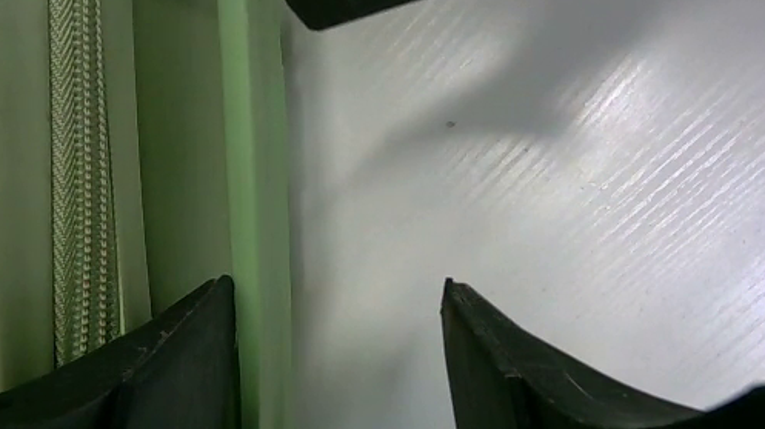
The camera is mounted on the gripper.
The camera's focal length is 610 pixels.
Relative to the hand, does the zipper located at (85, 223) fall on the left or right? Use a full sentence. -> To center on the zipper located at (85, 223), the arm must translate left.
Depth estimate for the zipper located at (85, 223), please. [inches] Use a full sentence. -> Seen from the camera, the zipper located at (85, 223) lies at a depth of 4.3 inches.
